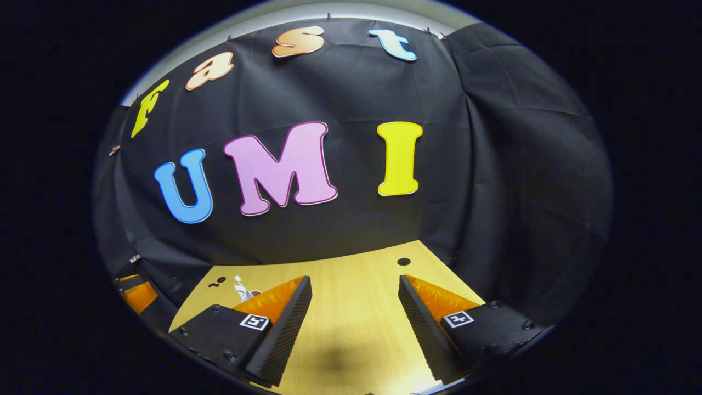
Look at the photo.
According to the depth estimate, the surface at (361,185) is 61 centimetres from the camera.
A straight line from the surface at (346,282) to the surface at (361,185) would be 42 centimetres long.
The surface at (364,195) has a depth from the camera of 63 centimetres.
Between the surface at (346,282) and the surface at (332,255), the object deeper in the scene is the surface at (332,255).
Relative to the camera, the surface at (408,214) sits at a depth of 71 centimetres.
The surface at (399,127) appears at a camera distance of 55 centimetres.
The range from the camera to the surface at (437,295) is 10 centimetres.
